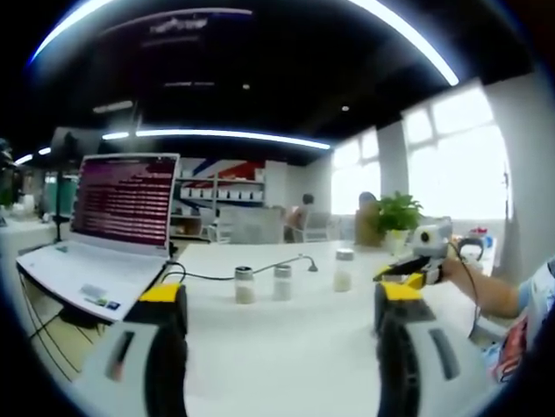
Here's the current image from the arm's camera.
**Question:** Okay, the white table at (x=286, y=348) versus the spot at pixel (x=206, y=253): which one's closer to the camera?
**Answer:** white table at (x=286, y=348)

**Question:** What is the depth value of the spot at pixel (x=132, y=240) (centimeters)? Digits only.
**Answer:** 31.6

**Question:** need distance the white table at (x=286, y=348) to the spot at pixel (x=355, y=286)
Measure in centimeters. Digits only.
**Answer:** 35.0

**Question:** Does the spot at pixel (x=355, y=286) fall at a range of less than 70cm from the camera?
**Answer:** Yes.

